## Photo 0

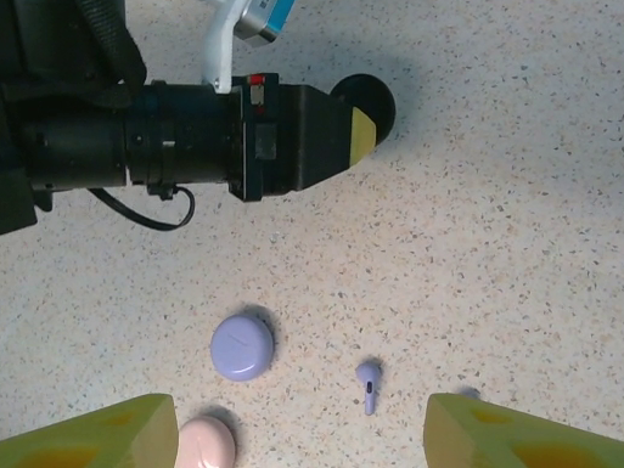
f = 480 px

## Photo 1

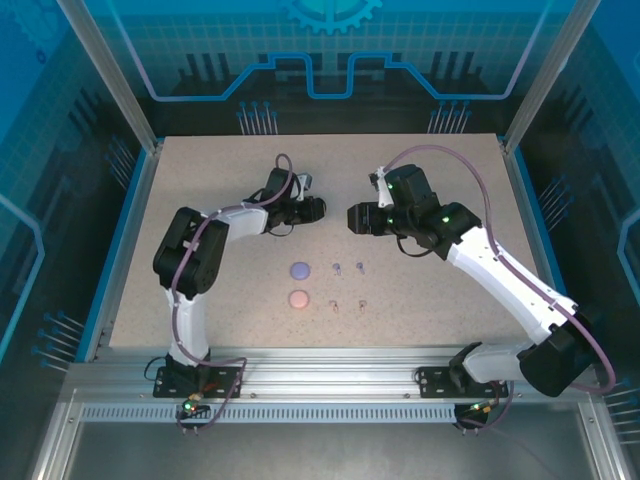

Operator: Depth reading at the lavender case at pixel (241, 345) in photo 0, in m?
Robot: I'd estimate 0.34 meters.
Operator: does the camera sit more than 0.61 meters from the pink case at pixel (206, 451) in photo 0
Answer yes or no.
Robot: No
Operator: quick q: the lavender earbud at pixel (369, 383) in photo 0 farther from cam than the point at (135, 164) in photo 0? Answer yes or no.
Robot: Yes
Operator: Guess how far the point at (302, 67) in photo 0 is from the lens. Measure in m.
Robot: Its depth is about 0.42 meters.
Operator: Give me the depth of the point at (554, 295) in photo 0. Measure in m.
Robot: I'd say 0.30 meters.
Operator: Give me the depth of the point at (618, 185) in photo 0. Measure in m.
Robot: Maybe 0.30 meters.
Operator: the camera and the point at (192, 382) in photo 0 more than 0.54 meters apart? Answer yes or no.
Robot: No
